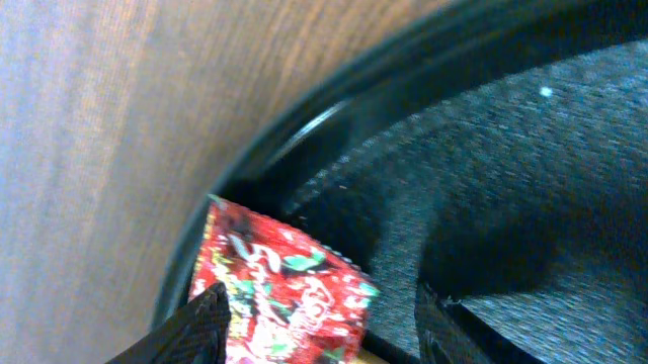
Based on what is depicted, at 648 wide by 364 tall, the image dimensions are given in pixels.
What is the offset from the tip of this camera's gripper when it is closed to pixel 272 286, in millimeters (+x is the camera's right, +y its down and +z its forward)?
(-15, -1, 7)

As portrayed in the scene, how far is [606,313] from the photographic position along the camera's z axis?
0.263 feet

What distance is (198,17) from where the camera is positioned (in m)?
0.121

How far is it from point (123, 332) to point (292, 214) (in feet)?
0.503

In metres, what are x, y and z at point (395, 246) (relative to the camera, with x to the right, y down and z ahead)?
(0.021, 0.019, 0.099)

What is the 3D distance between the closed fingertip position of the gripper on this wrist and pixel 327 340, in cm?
1.9

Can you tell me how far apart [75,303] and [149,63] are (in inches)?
6.72

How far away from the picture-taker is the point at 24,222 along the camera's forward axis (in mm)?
215

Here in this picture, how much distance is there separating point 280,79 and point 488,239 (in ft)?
0.266

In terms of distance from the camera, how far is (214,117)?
5.02 inches

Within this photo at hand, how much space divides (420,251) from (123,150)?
14.3 centimetres

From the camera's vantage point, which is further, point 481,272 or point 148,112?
point 148,112

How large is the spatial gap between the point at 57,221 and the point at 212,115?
0.480ft

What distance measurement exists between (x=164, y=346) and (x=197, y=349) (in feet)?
0.048

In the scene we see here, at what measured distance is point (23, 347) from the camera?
25.8 cm

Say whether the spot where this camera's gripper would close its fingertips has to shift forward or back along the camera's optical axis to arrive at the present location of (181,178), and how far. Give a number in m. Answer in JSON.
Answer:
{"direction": "forward", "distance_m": 0.046}

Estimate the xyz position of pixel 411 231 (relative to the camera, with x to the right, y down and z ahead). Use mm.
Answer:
(25, 14, 96)

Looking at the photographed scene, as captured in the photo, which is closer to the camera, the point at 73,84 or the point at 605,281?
the point at 605,281

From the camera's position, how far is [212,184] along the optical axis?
0.437 feet

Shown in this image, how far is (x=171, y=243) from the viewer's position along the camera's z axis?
15.2 centimetres

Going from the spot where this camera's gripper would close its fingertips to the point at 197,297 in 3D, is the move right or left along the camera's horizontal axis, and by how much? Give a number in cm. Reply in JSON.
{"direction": "left", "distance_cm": 3.0}

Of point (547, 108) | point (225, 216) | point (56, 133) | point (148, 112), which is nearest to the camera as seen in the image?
point (547, 108)

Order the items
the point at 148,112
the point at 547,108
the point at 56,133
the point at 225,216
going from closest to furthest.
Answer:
the point at 547,108, the point at 225,216, the point at 148,112, the point at 56,133

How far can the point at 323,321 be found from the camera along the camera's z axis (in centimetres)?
10.2

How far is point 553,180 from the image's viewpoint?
79 mm

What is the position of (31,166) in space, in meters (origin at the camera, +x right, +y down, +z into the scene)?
(-0.177, -0.010, 0.196)
